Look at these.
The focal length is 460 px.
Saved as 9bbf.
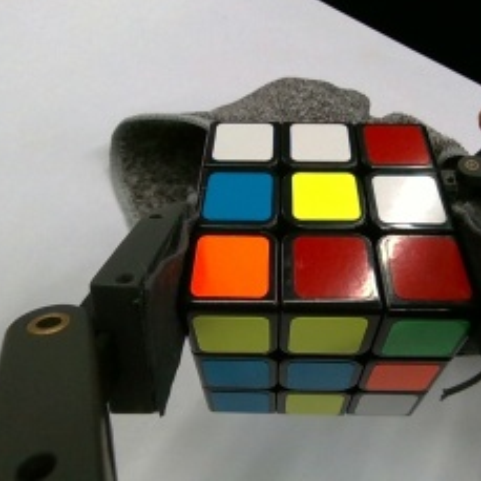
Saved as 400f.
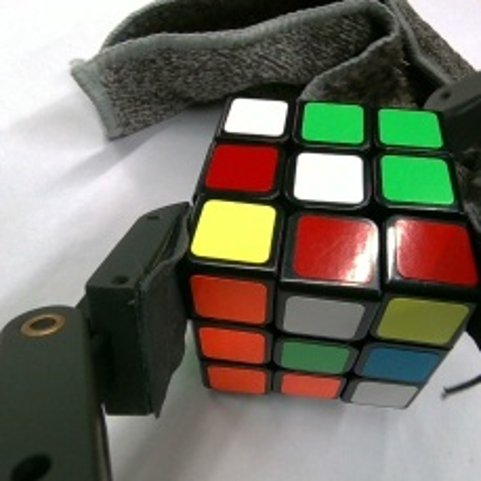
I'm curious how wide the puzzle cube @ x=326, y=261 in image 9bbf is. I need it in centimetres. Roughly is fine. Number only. 5
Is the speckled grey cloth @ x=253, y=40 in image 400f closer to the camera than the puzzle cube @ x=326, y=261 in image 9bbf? nope
